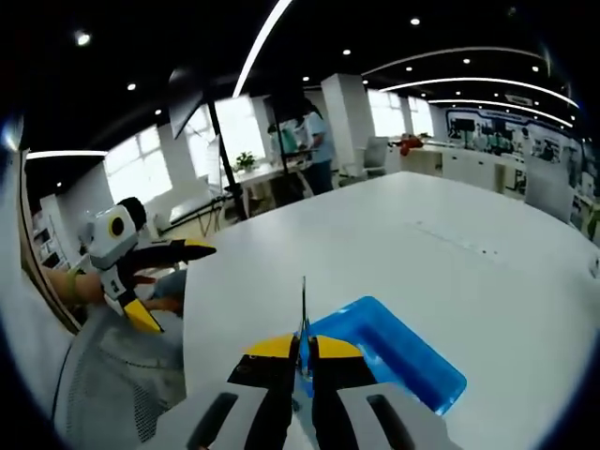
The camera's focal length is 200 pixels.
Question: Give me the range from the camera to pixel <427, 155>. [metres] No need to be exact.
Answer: 2.19 m

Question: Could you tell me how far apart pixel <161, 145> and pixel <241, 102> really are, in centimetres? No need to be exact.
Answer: 184 cm

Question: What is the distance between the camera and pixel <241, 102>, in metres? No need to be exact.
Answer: 3.22 m

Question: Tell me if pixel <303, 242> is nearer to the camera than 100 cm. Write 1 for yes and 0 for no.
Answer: 1

